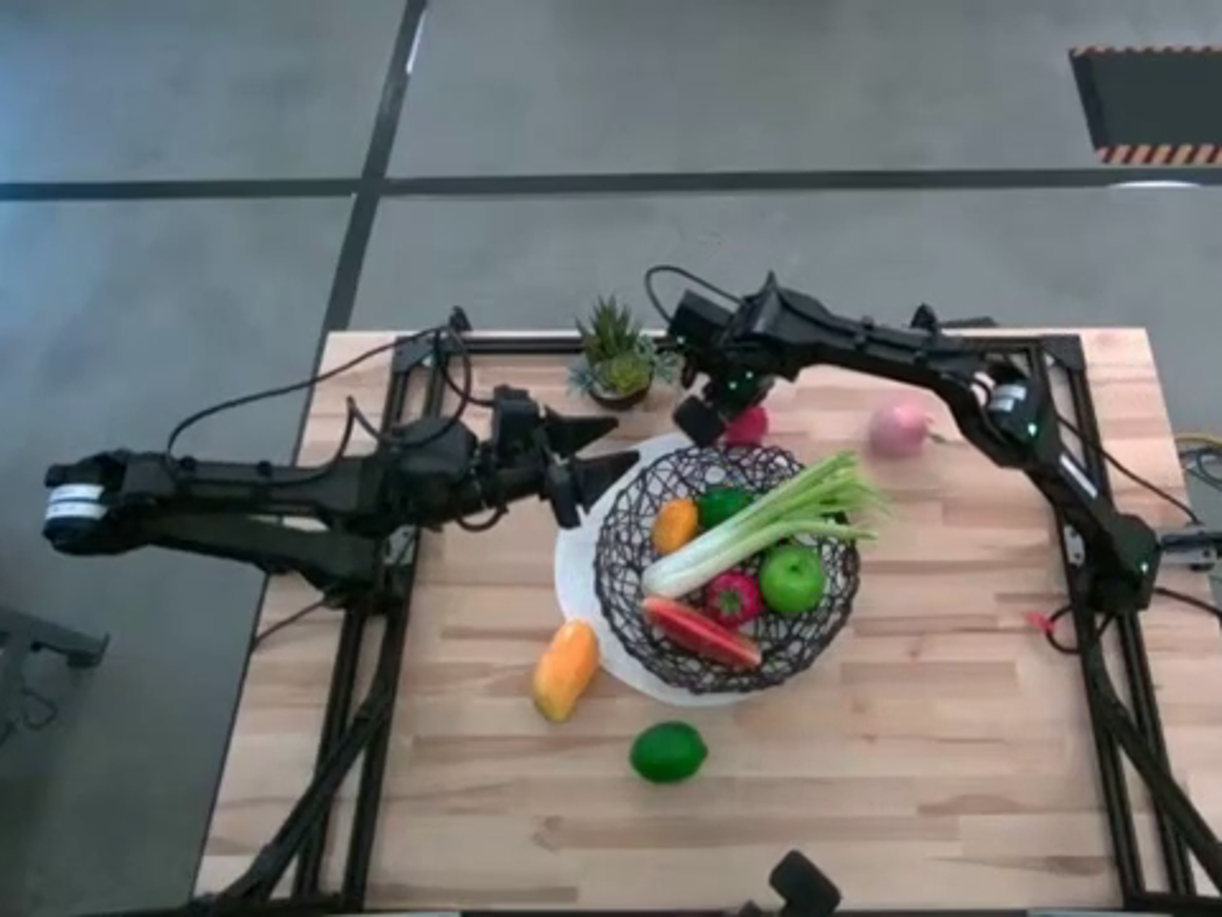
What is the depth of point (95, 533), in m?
0.706
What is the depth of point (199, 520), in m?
0.806
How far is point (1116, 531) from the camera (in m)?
0.898
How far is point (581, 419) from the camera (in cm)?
86.3
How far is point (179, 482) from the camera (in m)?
0.715
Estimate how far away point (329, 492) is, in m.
0.753
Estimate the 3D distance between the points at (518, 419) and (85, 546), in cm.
39.6
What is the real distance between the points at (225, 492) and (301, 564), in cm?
17.6
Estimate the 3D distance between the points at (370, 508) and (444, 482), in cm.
9.2
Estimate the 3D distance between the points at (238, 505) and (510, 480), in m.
0.239
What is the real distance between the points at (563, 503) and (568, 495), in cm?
0.9
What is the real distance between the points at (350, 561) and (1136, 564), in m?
0.883
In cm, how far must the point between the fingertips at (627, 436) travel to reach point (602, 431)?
4.3
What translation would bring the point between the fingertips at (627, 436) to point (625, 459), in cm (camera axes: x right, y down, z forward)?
0.2, 2.4, -4.1
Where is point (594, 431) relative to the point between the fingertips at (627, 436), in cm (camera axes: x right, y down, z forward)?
-3.8, -0.6, 2.7
